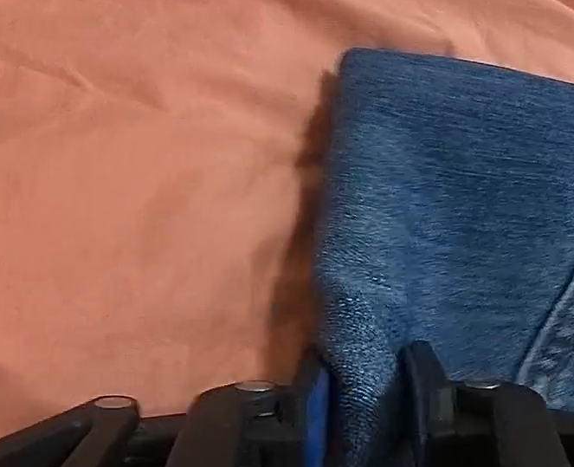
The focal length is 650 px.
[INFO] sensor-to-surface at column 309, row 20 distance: 23.0 cm.
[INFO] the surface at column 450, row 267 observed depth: 15.6 cm.
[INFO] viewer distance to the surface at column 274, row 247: 16.7 cm.
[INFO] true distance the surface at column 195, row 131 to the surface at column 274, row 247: 4.4 cm.
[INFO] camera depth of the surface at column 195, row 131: 18.4 cm.
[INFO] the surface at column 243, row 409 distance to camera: 10.0 cm.
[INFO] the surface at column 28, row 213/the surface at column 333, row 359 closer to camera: The surface at column 333, row 359.
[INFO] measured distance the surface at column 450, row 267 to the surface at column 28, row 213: 10.6 cm.
